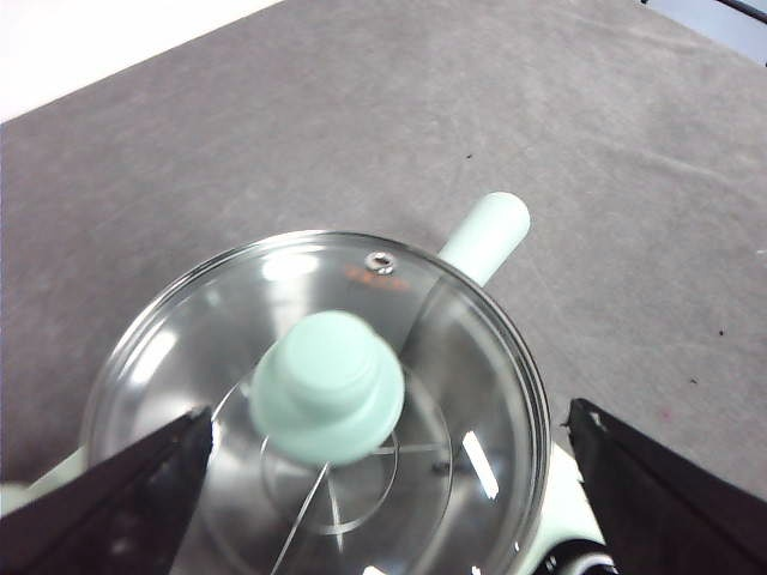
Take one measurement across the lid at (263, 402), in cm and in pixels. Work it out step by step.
Real size ~ 15.9 cm
Endpoints: (91, 401), (544, 405)
Size in the image = sqrt((544 - 91)**2 + (405 - 401)**2) = 453 px
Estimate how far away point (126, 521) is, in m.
0.090
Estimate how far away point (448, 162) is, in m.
0.480
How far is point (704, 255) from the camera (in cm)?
44.5
